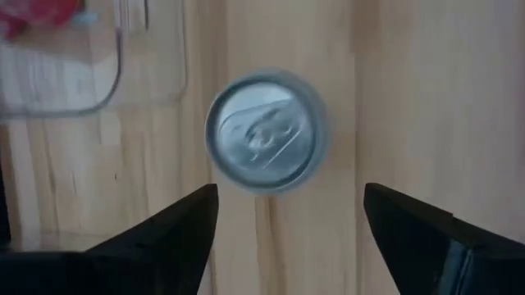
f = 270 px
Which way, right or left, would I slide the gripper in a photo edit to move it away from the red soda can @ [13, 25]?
right
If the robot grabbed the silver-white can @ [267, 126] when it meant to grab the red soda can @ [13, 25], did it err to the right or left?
right
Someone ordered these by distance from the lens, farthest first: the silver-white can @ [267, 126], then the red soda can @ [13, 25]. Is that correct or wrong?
wrong
